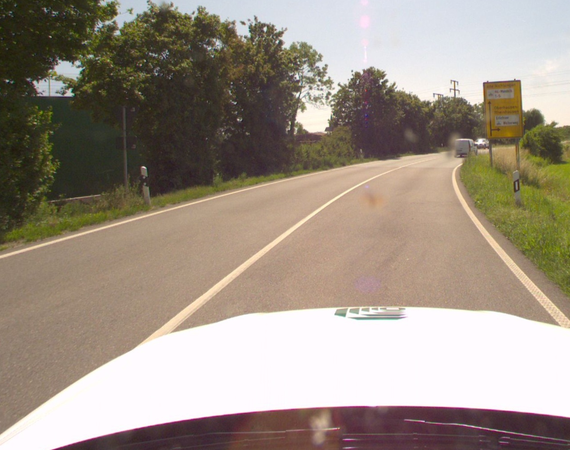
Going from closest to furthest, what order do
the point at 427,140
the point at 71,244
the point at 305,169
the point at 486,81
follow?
the point at 71,244, the point at 486,81, the point at 305,169, the point at 427,140

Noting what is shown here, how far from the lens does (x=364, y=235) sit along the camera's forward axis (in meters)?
7.42

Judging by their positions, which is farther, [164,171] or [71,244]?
[164,171]

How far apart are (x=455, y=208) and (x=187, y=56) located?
11026mm

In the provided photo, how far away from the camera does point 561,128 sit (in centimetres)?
4357

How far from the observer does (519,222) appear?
6.85m

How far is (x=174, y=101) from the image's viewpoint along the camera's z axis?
15492mm

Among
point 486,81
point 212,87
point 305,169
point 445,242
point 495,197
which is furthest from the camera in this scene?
point 305,169

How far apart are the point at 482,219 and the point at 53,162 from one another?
969cm

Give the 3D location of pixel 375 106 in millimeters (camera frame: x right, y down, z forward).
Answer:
(8417, -10723, 38513)

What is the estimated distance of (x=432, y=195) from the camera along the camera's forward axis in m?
12.3

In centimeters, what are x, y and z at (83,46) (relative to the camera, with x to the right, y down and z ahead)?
(-441, -395, 1010)

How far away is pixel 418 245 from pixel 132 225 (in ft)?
18.0

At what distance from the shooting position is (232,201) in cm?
1220

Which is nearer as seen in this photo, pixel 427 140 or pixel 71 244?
pixel 71 244

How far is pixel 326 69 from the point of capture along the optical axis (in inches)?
1101

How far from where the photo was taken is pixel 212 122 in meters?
17.8

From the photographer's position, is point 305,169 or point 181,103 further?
point 305,169

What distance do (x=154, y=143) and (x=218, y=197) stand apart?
4901 millimetres

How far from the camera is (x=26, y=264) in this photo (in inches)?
255

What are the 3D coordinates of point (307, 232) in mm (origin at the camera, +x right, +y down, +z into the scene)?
(448, 128, 7830)

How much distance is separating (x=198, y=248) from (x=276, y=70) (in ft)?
59.1

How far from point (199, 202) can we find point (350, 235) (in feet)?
19.0
